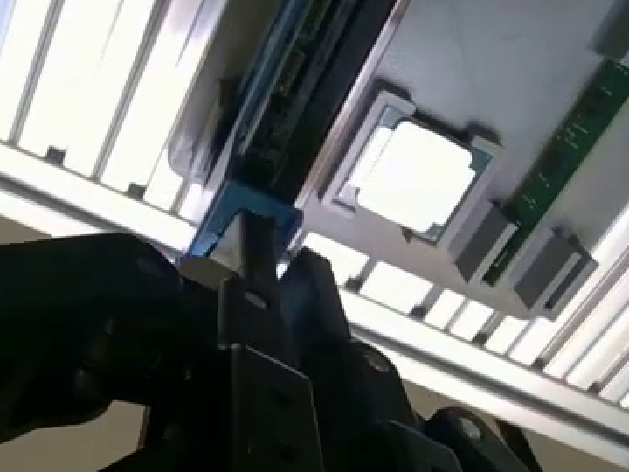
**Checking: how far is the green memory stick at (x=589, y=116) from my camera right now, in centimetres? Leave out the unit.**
30.8

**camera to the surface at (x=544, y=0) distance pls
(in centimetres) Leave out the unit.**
30.0

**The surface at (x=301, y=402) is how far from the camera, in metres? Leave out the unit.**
0.089

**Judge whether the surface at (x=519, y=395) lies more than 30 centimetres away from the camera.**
Yes.

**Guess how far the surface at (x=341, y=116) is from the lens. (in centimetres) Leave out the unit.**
16.2

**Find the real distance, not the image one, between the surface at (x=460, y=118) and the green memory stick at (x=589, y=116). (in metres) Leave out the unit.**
0.053

